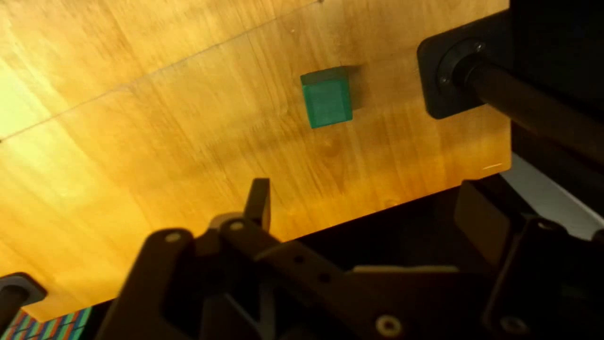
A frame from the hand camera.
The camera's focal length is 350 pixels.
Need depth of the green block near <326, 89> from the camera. about 0.281 m
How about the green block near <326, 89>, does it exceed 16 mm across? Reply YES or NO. YES
